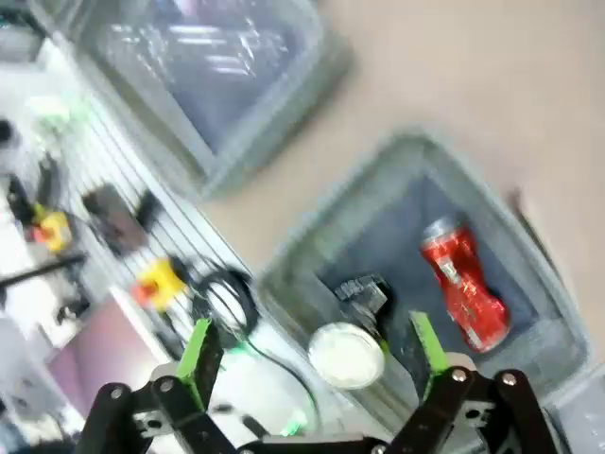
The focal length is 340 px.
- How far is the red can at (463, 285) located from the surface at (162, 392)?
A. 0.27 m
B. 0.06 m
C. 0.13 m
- A
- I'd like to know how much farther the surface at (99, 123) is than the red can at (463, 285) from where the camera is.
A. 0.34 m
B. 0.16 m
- A
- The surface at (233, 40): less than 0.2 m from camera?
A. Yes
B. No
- B
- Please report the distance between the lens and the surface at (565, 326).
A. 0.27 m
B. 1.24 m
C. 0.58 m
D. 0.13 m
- A
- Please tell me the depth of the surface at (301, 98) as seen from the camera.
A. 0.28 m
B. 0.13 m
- A
